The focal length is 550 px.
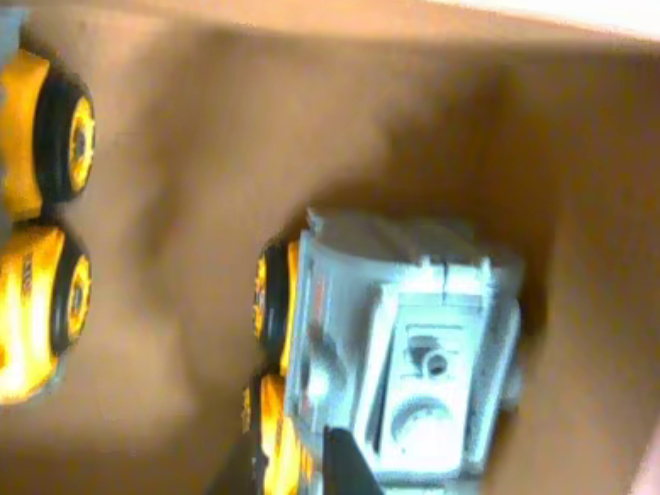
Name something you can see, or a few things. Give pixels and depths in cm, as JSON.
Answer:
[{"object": "tan floor", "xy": [172, 211], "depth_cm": 15.6}]

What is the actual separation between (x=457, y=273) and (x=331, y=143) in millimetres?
55

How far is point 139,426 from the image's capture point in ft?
0.568

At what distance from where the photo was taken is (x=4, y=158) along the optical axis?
0.118m

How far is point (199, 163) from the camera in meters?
0.154

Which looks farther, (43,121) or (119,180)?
(119,180)

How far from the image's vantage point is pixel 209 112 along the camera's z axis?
0.493ft

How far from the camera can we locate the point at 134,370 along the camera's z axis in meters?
0.167

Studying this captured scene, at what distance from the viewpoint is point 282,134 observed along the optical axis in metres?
0.156

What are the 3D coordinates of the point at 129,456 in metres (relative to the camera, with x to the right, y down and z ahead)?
(-0.066, 0.070, 0.176)

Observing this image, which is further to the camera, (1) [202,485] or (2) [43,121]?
(1) [202,485]

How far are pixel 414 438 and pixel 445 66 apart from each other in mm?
102

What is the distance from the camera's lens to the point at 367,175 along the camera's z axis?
0.540ft

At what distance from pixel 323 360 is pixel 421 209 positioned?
63mm

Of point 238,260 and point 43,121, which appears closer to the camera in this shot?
point 43,121

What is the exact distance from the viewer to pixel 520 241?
15.5 centimetres

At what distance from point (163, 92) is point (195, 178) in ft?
0.082

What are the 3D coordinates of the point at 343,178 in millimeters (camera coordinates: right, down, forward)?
(4, -20, 163)
